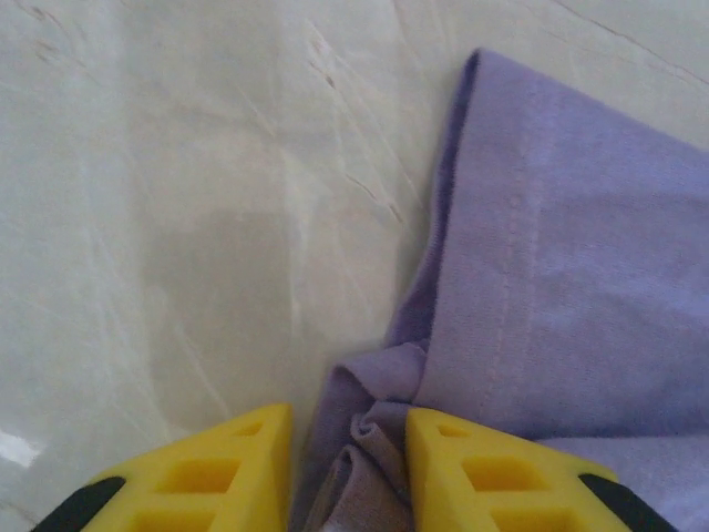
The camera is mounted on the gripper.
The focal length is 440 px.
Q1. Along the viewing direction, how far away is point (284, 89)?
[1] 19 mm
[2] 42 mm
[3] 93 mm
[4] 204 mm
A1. 3

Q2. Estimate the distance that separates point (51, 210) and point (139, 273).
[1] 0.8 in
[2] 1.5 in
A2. 1

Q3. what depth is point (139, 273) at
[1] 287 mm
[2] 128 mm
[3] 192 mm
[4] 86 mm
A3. 4

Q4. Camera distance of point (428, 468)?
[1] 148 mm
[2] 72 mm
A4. 2

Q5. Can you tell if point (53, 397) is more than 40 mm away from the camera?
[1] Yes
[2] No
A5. 1

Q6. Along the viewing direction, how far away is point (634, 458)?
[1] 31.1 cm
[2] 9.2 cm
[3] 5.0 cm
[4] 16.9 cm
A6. 2

